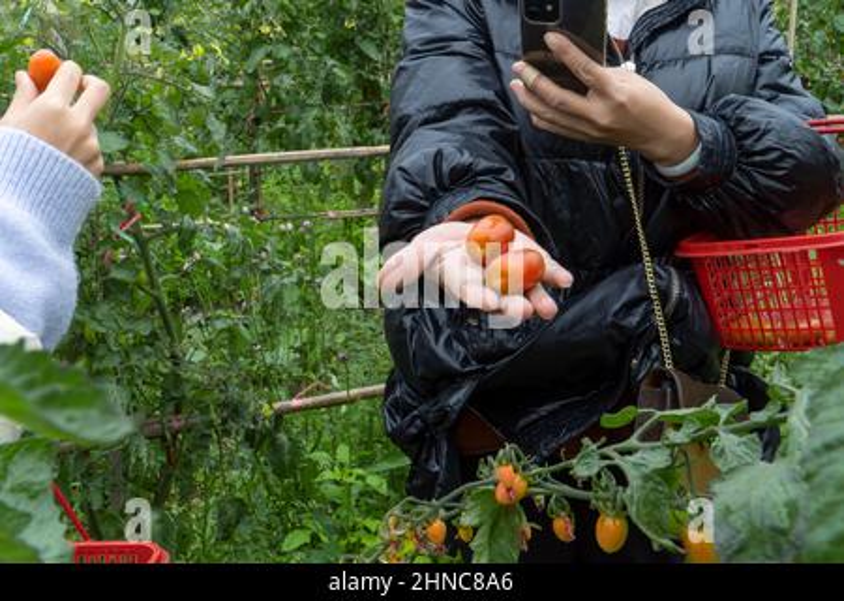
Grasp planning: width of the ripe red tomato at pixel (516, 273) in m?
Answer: roughly 0.03m
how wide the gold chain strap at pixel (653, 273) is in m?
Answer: roughly 0.01m
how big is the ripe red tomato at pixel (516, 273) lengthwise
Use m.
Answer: roughly 0.05m
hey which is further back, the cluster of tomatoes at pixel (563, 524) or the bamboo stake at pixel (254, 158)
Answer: the bamboo stake
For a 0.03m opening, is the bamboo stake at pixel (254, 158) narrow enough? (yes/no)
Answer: yes
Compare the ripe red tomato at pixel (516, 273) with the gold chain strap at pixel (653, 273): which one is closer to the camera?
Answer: the ripe red tomato
